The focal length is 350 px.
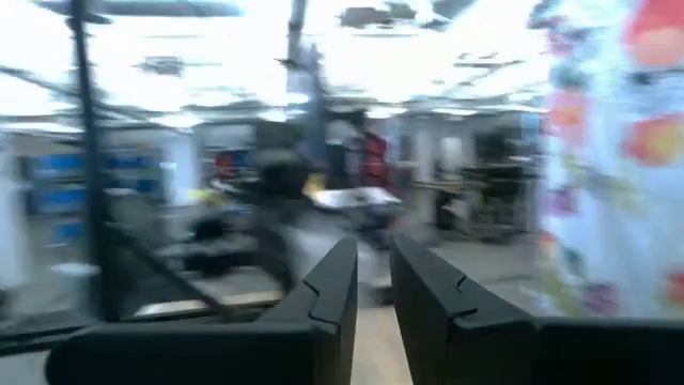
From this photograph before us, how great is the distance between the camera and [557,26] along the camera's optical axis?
4.527 ft

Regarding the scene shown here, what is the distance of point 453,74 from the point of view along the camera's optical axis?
14.176 ft

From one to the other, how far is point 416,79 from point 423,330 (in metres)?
4.57

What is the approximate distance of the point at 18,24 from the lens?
10.807 feet

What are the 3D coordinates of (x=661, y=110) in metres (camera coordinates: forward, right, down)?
(1.023, 0.954, -0.242)

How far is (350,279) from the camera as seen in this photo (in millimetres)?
74

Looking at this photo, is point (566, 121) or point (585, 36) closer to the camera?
point (585, 36)

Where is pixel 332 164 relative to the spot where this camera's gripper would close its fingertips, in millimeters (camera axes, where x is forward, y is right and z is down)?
(1446, -39, -144)

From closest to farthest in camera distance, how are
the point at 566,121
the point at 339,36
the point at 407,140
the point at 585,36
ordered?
the point at 585,36
the point at 566,121
the point at 339,36
the point at 407,140

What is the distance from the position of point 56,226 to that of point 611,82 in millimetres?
4713

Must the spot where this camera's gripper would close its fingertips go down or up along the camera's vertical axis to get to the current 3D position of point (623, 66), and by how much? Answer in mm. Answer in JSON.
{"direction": "up", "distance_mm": 429}

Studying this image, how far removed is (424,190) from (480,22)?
2.17 metres

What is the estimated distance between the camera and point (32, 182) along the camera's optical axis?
361.4 centimetres

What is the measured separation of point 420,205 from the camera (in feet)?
15.94

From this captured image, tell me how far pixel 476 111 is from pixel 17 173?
16.977 ft

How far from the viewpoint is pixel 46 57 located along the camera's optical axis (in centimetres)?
337.9

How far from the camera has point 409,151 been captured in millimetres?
4731

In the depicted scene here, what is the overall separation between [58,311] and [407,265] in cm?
364.7

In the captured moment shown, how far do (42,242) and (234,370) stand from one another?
4813 millimetres

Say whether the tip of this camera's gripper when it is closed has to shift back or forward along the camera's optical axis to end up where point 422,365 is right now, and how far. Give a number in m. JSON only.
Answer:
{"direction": "back", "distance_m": 0.033}

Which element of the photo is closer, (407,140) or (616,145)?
(616,145)

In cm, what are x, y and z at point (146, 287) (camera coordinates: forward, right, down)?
(71.8, -39.9, 19.7)

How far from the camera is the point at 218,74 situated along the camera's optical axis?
3.96 m

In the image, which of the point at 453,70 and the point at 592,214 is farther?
the point at 453,70

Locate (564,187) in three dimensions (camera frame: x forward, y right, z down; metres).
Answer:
(1.405, 0.917, -0.019)

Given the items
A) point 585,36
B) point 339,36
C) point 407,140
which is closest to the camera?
point 585,36

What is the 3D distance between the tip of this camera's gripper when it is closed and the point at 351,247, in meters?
0.02
